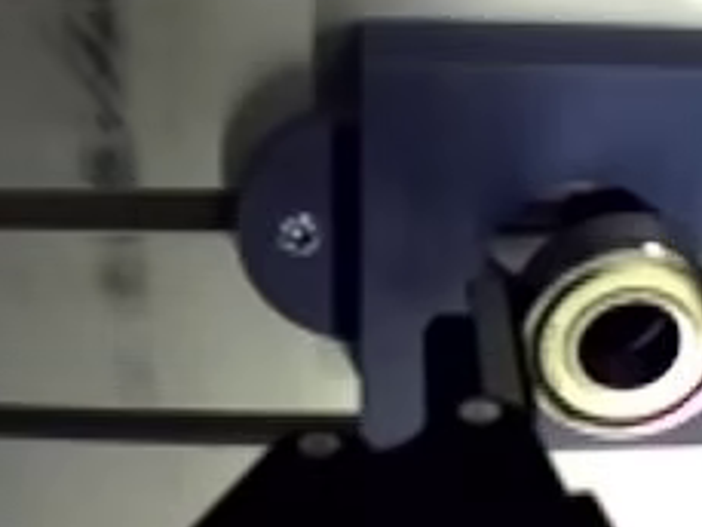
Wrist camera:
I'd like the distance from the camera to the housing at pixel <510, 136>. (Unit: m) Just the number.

0.187

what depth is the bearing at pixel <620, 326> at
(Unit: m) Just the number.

0.177

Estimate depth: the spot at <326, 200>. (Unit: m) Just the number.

0.209

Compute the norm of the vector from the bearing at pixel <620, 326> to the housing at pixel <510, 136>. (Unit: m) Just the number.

0.036

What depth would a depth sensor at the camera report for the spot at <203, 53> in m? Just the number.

0.206

